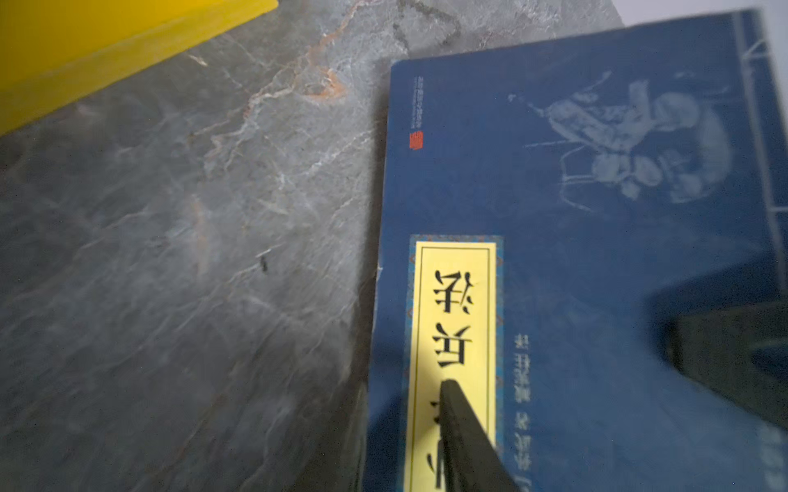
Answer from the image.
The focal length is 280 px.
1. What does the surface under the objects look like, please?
Grey, marble-like with pale veins
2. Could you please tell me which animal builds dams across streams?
The beaver
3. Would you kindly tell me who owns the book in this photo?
I'm sorry, but I can't tell who owns the book from the photo.
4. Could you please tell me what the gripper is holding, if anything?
Nothing that can be clearly seen
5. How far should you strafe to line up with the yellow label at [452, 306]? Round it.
Looks like 2 cm right.
